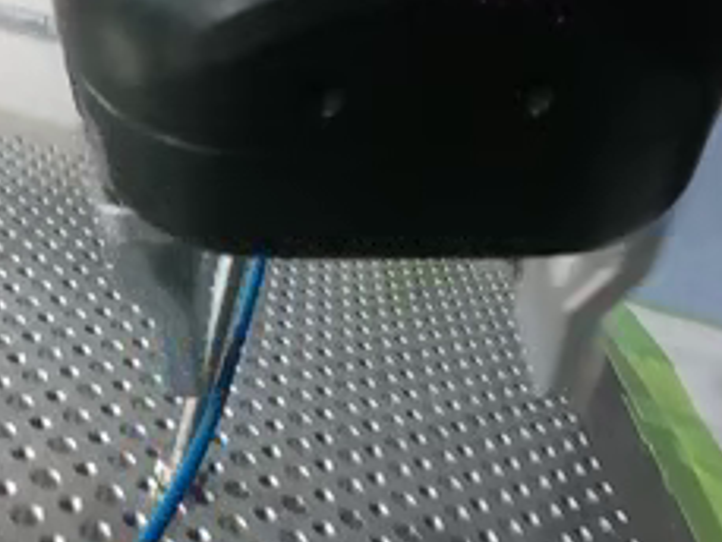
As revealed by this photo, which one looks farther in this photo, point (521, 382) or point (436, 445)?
point (521, 382)

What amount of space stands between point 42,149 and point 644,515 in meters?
0.42

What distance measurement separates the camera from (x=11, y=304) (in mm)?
389

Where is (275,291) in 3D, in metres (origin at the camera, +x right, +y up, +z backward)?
(-0.044, -0.011, -0.493)

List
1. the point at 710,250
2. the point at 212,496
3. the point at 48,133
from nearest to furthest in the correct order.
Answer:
the point at 212,496 < the point at 48,133 < the point at 710,250

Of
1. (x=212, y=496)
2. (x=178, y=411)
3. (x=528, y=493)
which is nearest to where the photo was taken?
(x=212, y=496)

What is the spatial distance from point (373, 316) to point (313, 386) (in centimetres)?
10.6

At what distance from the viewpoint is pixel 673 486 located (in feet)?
1.38

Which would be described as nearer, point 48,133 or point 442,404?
point 442,404

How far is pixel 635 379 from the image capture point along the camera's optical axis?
53.2 centimetres

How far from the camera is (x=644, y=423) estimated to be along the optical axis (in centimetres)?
47.8

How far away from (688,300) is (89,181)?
1.703 ft

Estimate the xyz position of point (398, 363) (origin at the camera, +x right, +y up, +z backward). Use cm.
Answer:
(1.8, -4.4, -45.3)

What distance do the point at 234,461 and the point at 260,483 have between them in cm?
1.8

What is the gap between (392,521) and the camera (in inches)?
12.79

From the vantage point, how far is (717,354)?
0.63 m

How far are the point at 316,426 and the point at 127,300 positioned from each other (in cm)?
11.5

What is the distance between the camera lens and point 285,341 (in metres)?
0.44

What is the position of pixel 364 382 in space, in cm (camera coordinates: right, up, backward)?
(0.1, -5.0, -42.7)

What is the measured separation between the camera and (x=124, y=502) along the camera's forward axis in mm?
288

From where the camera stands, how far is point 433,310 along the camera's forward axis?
1.776 feet

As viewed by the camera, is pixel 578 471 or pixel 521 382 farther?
pixel 521 382

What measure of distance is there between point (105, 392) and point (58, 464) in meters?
0.05
